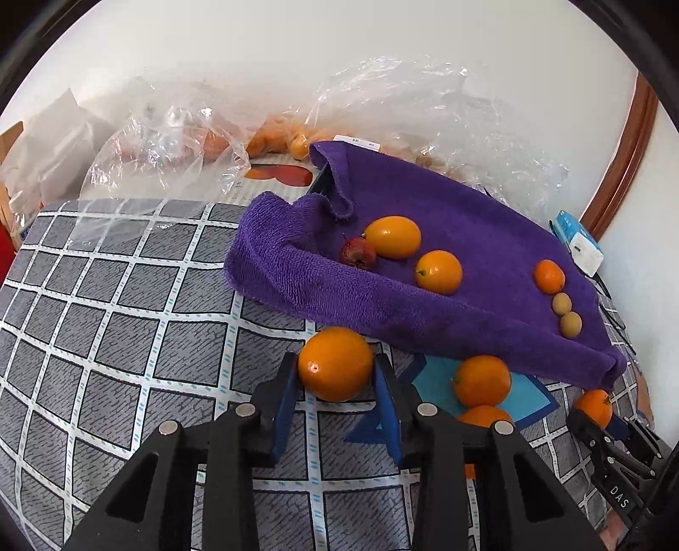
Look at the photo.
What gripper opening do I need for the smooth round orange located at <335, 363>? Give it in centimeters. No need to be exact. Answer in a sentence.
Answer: From the image, the width of the smooth round orange located at <335, 363> is estimated at 3 cm.
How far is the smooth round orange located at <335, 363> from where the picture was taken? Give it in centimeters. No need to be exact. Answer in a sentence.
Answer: Seen from the camera, the smooth round orange located at <335, 363> lies at a depth of 10 cm.
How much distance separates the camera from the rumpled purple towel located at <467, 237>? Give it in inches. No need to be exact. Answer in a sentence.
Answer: The range from the camera to the rumpled purple towel located at <467, 237> is 10 in.
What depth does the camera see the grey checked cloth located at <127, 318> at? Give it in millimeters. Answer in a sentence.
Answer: From where the picture was taken, the grey checked cloth located at <127, 318> is about 113 mm away.
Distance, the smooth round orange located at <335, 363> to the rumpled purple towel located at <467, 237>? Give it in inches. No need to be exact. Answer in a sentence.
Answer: The rumpled purple towel located at <467, 237> lies at a distance from the smooth round orange located at <335, 363> of about 8 in.
